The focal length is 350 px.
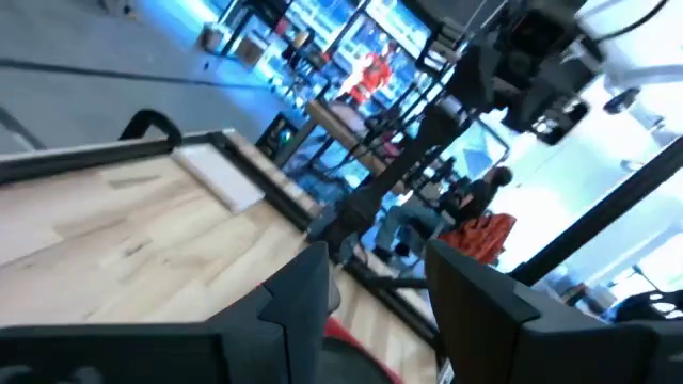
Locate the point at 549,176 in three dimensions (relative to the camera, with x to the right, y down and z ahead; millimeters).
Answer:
(2895, -273, 4870)

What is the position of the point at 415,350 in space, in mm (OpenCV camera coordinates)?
(158, 346, 770)

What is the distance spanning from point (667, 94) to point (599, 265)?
2.313 m

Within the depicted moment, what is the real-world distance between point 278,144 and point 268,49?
2836 mm

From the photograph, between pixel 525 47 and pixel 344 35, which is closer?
pixel 525 47

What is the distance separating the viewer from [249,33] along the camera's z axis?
5.011m

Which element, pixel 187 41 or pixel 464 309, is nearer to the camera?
pixel 464 309

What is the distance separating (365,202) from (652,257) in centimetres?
521.2

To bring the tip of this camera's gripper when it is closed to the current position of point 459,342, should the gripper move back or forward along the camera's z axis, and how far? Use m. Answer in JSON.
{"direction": "back", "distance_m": 0.028}

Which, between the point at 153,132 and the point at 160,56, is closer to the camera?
the point at 153,132

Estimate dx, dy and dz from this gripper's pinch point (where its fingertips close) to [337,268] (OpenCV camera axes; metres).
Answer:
(-0.027, 0.149, 0.695)

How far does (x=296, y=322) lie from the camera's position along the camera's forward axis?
0.212 feet

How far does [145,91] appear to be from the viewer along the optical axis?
2719mm

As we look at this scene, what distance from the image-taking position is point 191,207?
24.00 inches

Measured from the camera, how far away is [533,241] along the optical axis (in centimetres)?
494.7

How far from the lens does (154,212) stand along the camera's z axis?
53.8 cm

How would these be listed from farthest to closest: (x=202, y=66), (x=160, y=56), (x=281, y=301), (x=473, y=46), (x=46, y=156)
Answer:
(x=202, y=66) > (x=160, y=56) > (x=46, y=156) > (x=473, y=46) > (x=281, y=301)

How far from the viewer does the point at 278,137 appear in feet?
9.451

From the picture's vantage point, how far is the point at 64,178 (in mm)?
466

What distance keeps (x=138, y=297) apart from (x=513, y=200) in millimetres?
5344

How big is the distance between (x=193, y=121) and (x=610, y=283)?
17.075 feet

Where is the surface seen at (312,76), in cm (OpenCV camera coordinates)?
(-47.6, -173.9, 502.3)

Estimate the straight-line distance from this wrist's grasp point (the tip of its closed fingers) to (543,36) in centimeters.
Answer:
36.0

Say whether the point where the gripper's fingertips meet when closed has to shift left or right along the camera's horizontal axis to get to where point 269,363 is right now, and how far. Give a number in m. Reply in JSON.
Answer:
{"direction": "left", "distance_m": 0.021}

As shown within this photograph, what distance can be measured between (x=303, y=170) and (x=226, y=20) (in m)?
3.160

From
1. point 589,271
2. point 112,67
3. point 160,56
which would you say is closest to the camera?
point 112,67

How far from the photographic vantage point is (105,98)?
2.256m
